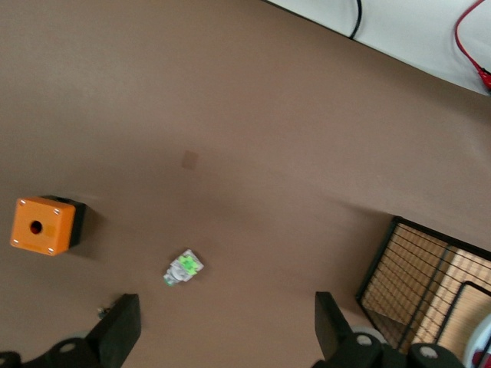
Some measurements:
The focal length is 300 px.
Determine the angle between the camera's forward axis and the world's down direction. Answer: roughly 5 deg
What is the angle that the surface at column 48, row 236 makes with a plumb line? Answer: roughly 90 deg
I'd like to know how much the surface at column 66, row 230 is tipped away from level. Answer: roughly 89 deg
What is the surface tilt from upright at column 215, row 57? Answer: roughly 90 deg
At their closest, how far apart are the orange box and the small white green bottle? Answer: roughly 16.0 cm
